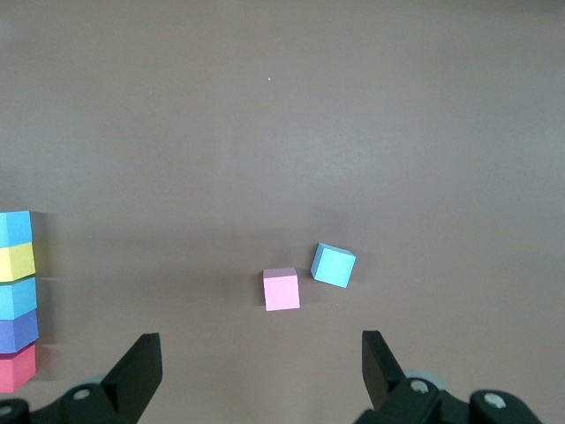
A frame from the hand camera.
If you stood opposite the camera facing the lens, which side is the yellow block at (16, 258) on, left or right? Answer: Right
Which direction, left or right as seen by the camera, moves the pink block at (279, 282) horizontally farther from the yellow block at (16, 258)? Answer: Right
